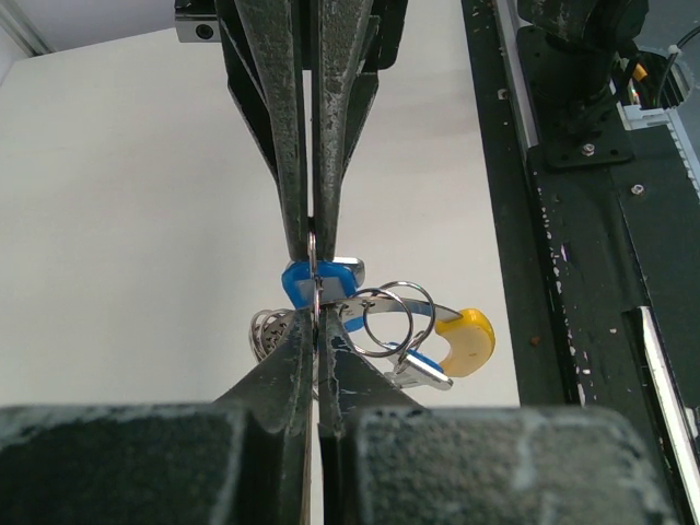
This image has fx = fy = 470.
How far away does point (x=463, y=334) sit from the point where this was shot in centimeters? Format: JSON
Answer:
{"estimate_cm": 17}
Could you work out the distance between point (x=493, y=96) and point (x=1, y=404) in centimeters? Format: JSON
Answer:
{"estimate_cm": 58}
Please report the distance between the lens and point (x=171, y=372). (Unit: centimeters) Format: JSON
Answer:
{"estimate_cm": 41}
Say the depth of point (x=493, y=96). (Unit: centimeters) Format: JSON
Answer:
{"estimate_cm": 51}
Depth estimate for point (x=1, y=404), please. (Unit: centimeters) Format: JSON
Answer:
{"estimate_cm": 43}
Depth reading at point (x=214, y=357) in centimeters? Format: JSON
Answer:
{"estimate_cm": 41}
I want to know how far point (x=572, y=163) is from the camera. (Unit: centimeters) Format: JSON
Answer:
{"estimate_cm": 42}
